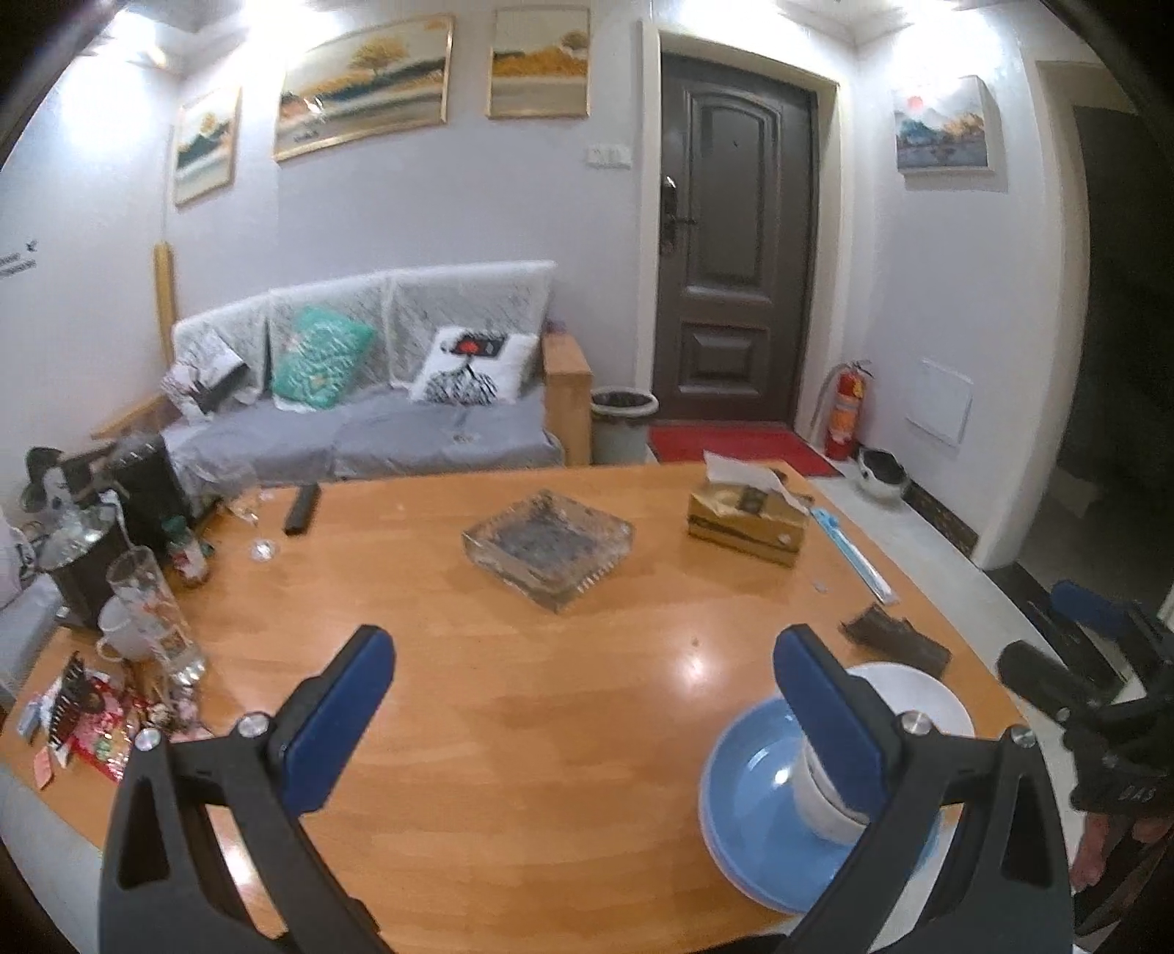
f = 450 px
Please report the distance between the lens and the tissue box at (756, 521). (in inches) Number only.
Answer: 21.1
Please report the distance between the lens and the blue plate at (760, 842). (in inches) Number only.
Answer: 9.2
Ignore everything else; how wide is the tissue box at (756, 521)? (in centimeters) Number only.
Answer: 8.3
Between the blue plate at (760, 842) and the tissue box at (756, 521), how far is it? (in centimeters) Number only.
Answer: 38.4
